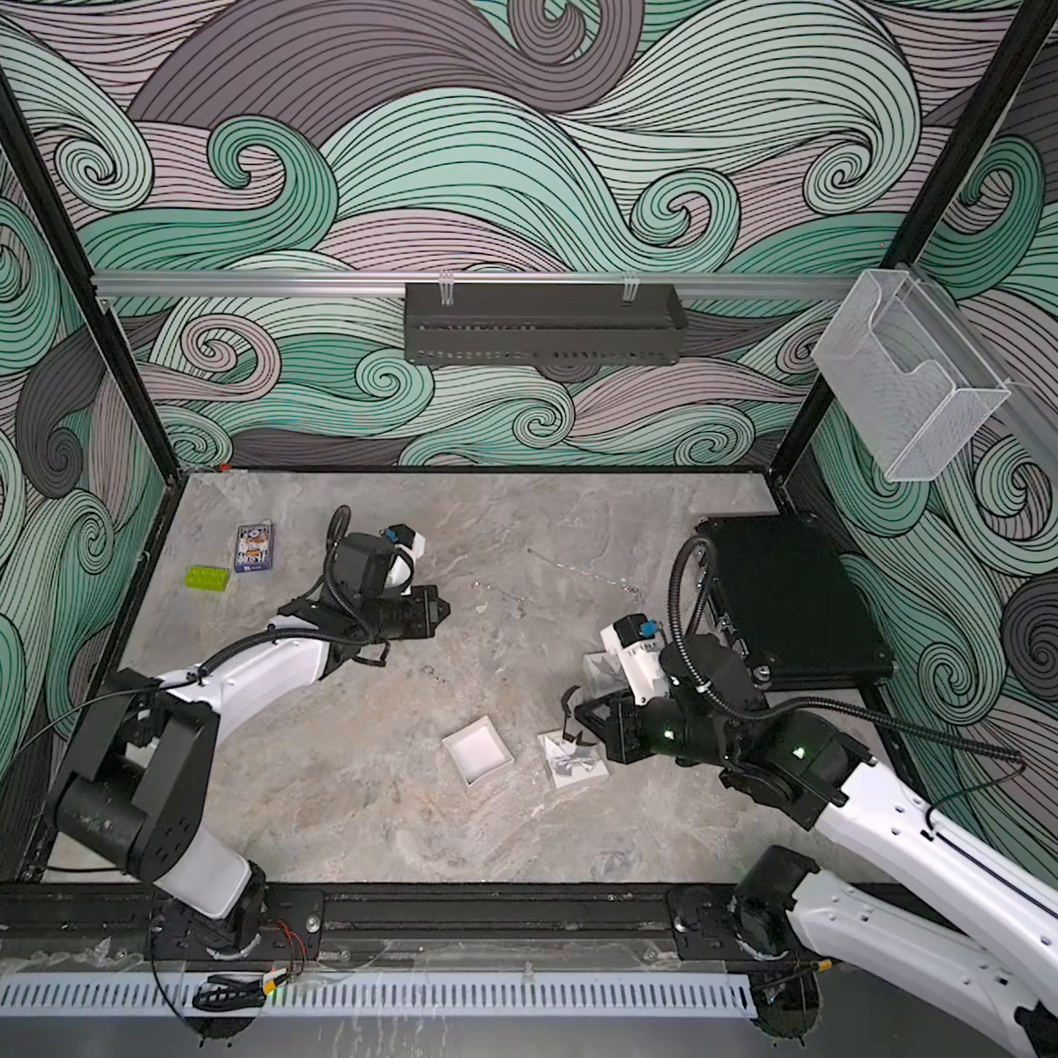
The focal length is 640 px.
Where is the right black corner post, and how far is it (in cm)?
(798, 432), 118.8 cm
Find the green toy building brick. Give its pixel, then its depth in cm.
(197, 578), 105.4 cm
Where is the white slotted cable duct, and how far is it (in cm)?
(149, 994), 71.0 cm
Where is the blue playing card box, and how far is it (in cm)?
(254, 540), 110.5 cm
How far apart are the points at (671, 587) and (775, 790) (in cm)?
18.0
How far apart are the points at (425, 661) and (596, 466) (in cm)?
54.5
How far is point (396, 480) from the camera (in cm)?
122.4
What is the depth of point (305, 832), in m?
0.828
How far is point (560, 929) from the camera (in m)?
0.755
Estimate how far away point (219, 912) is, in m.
0.619
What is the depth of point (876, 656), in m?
0.908
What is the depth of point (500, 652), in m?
0.987
